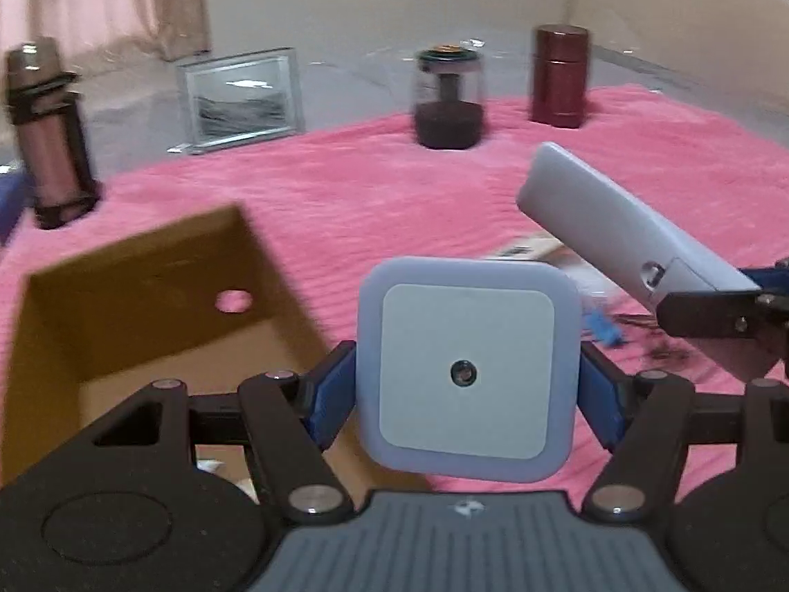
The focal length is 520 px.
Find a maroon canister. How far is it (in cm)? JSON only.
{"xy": [559, 87], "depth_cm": 92.3}
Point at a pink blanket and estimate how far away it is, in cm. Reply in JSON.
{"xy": [336, 203], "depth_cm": 65.8}
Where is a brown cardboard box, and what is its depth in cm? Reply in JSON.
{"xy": [113, 318], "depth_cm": 36.7}
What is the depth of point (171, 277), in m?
0.39
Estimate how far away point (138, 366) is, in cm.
39.6
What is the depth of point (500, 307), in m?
0.14
